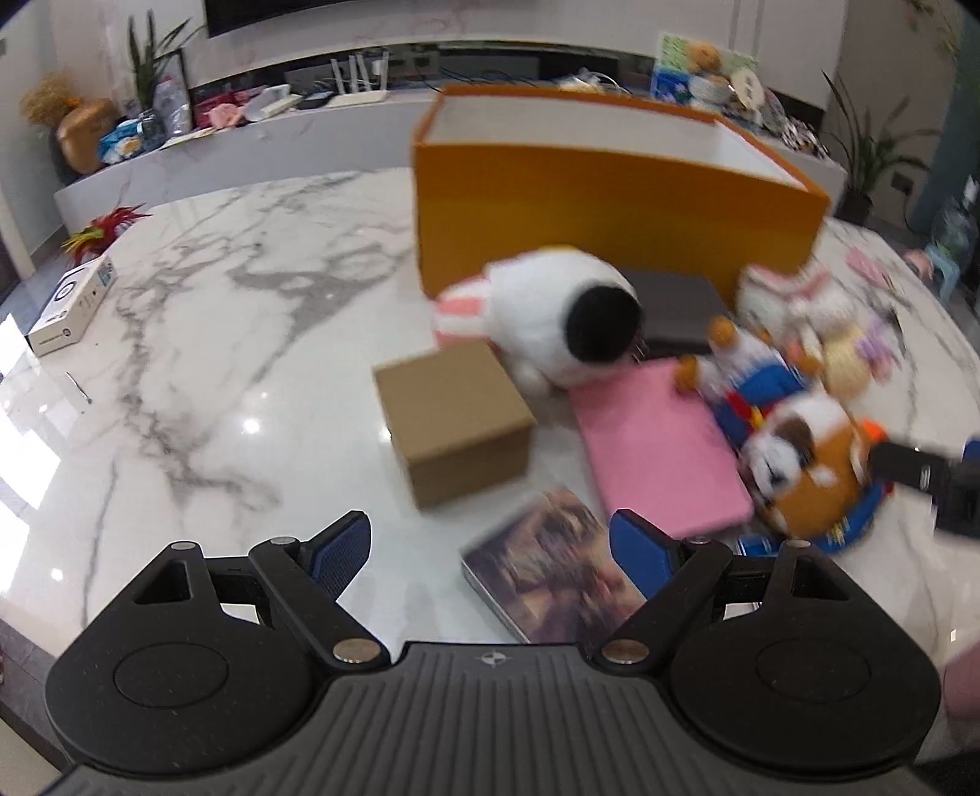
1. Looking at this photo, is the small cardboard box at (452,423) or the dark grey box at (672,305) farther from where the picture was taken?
the dark grey box
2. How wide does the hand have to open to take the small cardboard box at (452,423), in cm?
6.0 cm
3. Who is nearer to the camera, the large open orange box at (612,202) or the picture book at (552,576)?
the picture book
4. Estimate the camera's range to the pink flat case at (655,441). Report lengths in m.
0.215 m
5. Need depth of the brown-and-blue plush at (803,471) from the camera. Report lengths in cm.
16.3 cm
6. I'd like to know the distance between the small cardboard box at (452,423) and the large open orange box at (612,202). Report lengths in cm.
17.3 cm
